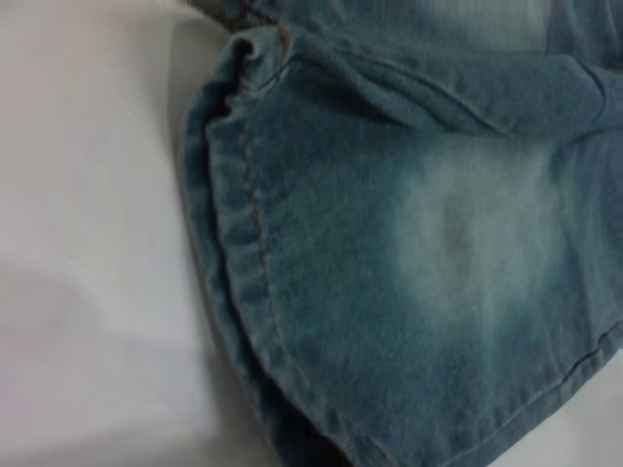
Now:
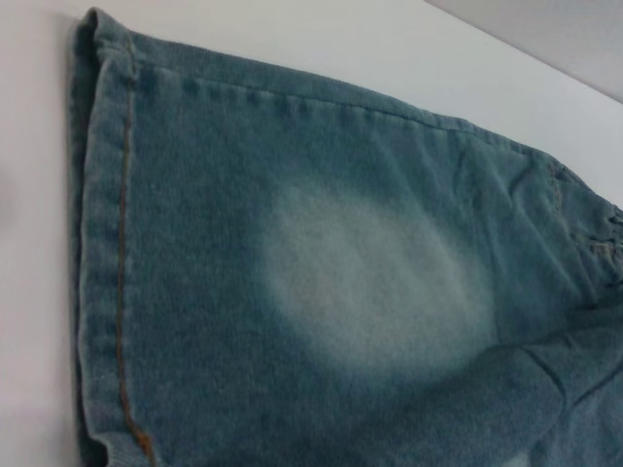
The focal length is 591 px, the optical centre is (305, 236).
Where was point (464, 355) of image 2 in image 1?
[517, 47]
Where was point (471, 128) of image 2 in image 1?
out of view
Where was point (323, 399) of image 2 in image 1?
[397, 15]
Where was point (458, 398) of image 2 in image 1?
[518, 62]
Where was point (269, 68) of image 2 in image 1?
out of view
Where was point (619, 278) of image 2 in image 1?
out of view
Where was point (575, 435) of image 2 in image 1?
[588, 162]
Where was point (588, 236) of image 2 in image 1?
out of view
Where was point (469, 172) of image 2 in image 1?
out of view
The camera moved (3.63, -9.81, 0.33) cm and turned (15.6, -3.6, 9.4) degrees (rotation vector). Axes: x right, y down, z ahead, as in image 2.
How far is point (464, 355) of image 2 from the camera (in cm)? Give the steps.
Match in image 1: (517, 47)
Lens distortion: small
Without the rotation = (517, 47) rotated by (-15.6, 3.6, -9.4) degrees = (527, 178)
Shift in y = 178 − 355 = -177 px
Pixels from centre = 178 − 236 = -58 px
Depth = (focal length × move down − pixels from centre × move ahead) / shift = (591 × (-9.81) − (-58) × 0.33) / (-177) = (-5797.71 − (-19.14)) / (-177) = -5778.57 / (-177) = 32.6 cm
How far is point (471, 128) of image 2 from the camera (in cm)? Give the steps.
Match in image 1: out of view, so can't triangulate
Depth ≈ 42.3 cm
